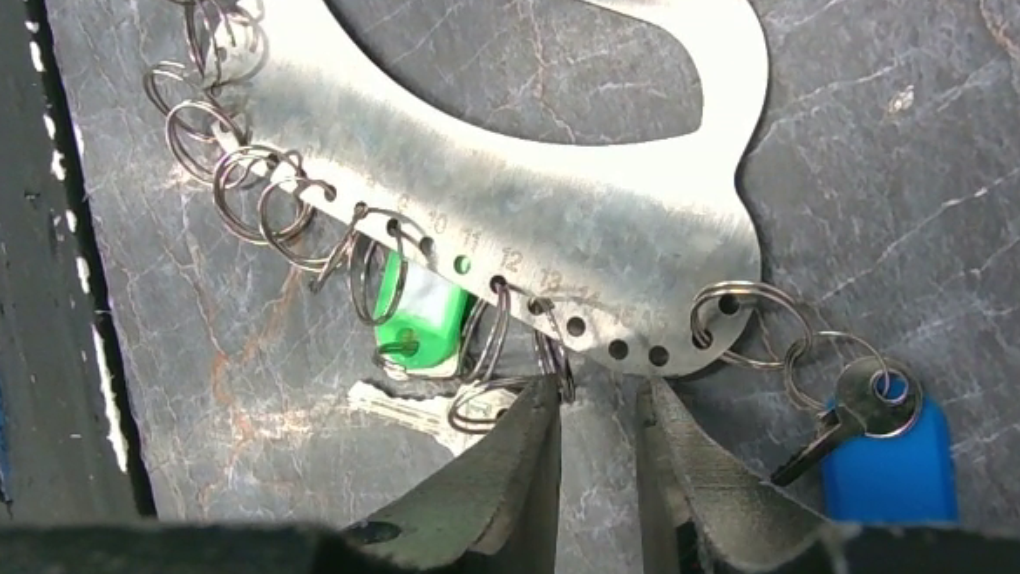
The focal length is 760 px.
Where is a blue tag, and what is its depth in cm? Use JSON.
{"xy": [888, 475], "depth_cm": 13.3}
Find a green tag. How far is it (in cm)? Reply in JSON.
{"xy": [421, 332], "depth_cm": 17.3}
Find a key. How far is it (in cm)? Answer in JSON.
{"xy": [877, 398], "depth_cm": 13.3}
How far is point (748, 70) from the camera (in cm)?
13.8
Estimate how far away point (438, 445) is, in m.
0.180
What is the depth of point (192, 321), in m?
0.211
